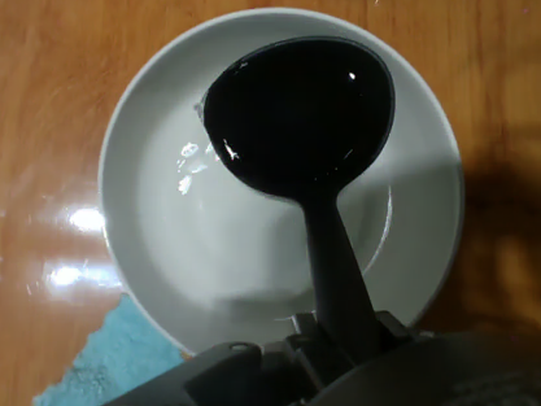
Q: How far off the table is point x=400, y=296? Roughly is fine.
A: 6 cm.
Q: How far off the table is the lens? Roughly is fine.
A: 37 cm.
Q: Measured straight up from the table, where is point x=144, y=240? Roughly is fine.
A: 4 cm.
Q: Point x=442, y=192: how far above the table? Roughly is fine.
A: 7 cm.
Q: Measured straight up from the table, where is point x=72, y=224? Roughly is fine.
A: 0 cm.
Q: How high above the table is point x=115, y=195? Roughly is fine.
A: 7 cm.
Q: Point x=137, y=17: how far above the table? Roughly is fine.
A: 0 cm.
